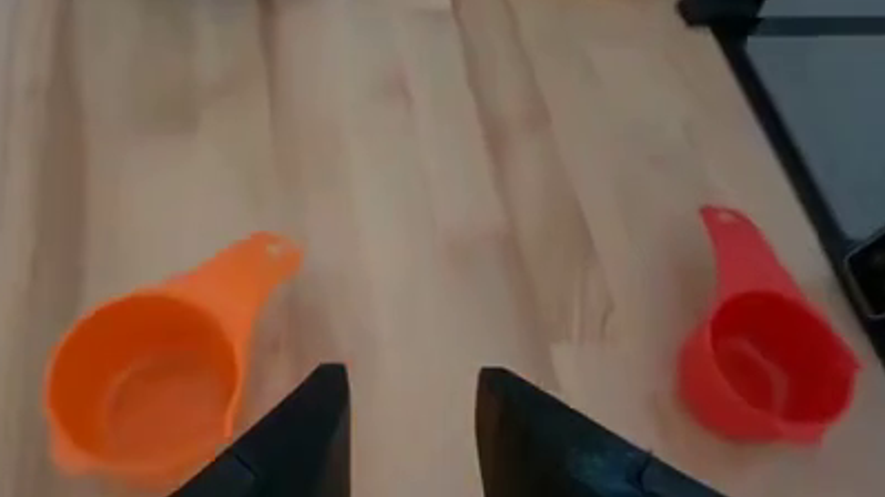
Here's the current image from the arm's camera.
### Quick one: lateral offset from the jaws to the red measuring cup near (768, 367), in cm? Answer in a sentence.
Lining my fingers up with the red measuring cup near (768, 367) takes a sideways move of 21.2 cm right.

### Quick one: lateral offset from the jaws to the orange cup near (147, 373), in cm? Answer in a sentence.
Lining my fingers up with the orange cup near (147, 373) takes a sideways move of 12.0 cm left.

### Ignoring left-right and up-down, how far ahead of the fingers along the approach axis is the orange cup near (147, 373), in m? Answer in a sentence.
Measured along the approach axis, the fingertips are short of the orange cup near (147, 373) by 0.231 m.

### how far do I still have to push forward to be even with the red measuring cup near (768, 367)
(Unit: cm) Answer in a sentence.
The remaining forward travel before the fingers are even with the red measuring cup near (768, 367) is 25.6 cm.

